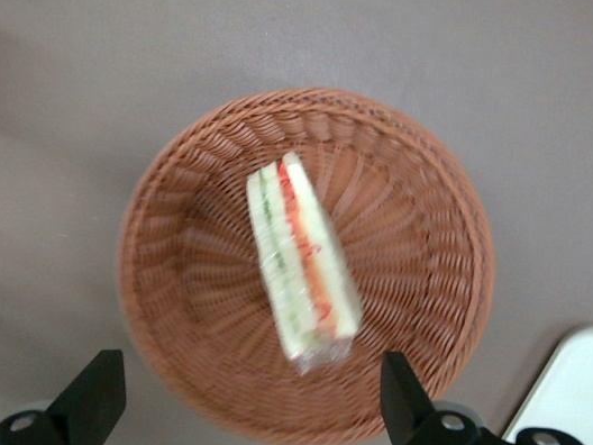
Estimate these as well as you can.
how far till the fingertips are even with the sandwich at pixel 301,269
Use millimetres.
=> around 126 millimetres
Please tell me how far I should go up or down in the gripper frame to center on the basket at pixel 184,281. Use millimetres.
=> down 41 millimetres
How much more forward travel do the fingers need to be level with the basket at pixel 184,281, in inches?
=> around 8.7 inches
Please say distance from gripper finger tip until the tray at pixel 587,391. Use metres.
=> around 0.391 metres
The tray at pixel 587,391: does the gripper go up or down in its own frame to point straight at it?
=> down
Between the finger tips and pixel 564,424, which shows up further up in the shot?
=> the finger tips
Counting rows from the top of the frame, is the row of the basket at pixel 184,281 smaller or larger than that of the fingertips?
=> smaller
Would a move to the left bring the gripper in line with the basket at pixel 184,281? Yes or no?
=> yes
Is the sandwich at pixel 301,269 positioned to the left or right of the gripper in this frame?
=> right
